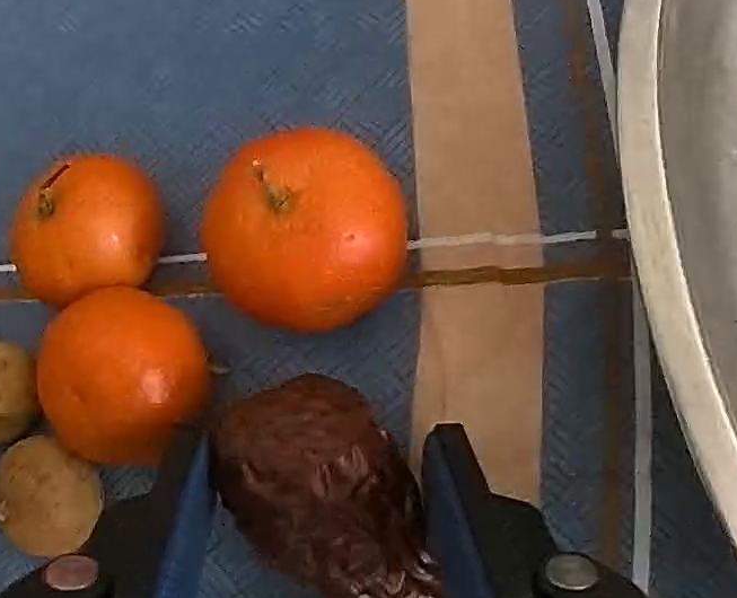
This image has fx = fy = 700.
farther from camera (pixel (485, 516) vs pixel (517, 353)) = pixel (517, 353)
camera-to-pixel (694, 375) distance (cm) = 9.2
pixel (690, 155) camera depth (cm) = 11.3
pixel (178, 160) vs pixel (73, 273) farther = pixel (178, 160)
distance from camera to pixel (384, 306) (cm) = 13.8
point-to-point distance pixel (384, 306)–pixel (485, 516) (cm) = 5.7
